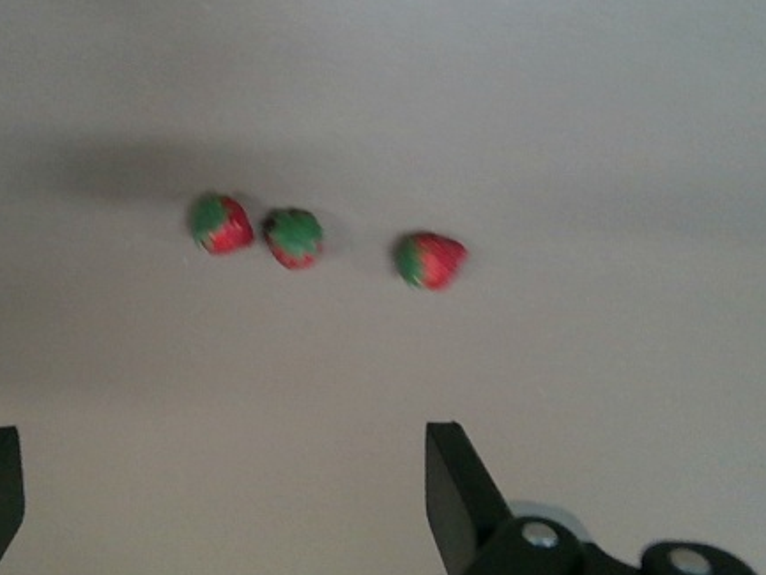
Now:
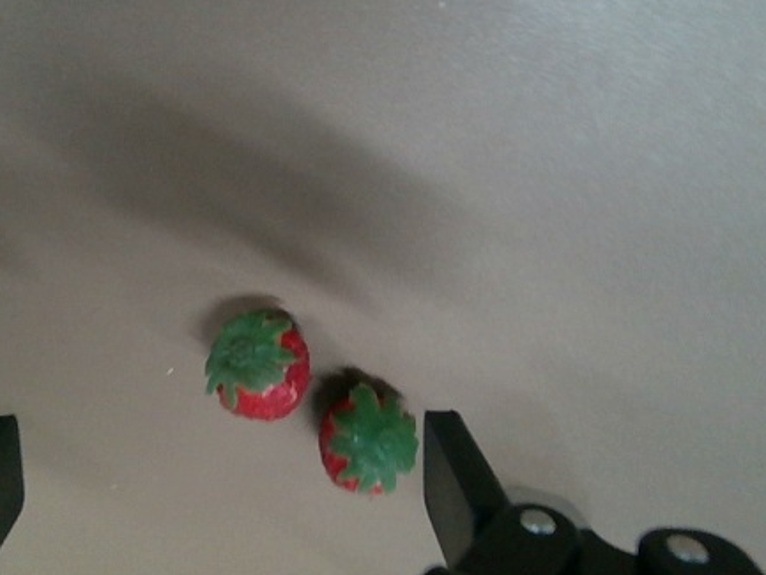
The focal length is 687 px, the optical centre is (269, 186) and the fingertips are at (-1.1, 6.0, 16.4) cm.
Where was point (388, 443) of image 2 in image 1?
[297, 228]
